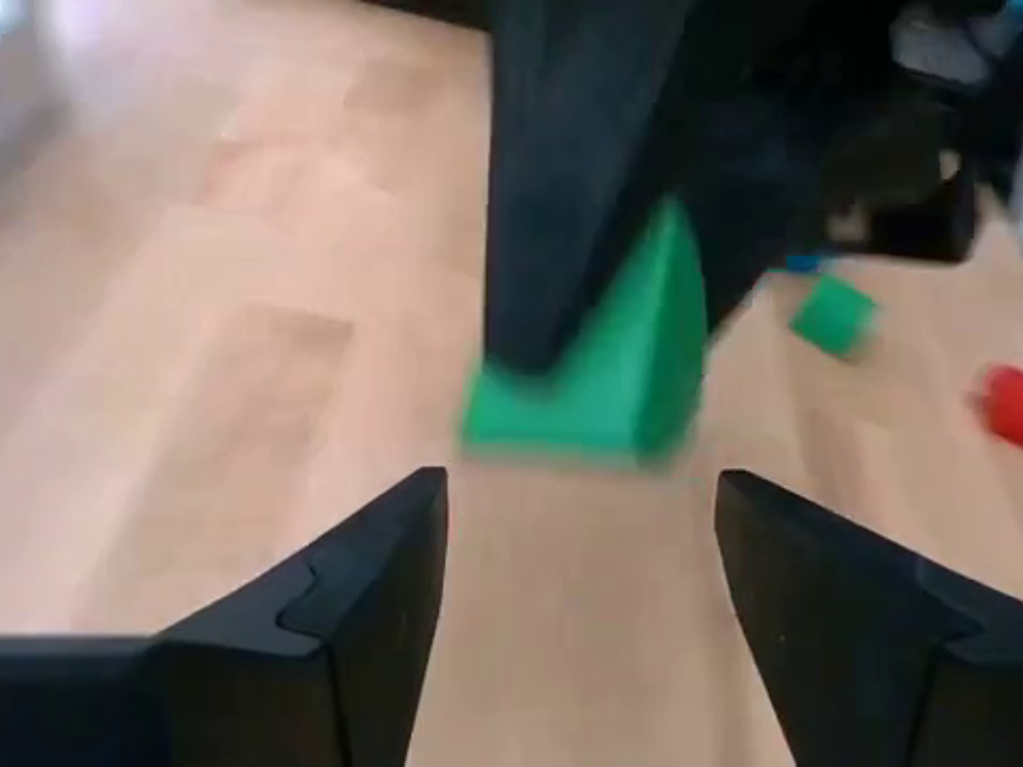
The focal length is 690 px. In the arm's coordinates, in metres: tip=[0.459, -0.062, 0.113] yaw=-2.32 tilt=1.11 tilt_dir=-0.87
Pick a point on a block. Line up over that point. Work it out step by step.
Block: pixel (610, 382)
Going straight down, the gripper lands at: (582, 511)
Offset right in the picture ≈ -0.003 m
Offset up in the picture ≈ 0.005 m
Picture right, in the arm's axes = (cos(yaw), sin(yaw)) = (cos(-2.32), sin(-2.32)) = (-0.681, -0.732)
Picture up, in the arm's axes = (-sin(yaw), cos(yaw)) = (0.732, -0.681)
Move = offset right · picture right + offset up · picture up = -0.003 · (-0.681, -0.732) + 0.005 · (0.732, -0.681) = (0.006, -0.001) m
New position = tip + move = (0.459, -0.062) + (0.006, -0.001) = (0.465, -0.063) m
Distance to move = √(0.006² + (-0.001)²) = 0.006 m
Already lined up (within 0.02 m)? 0.006 < 0.02, so yes
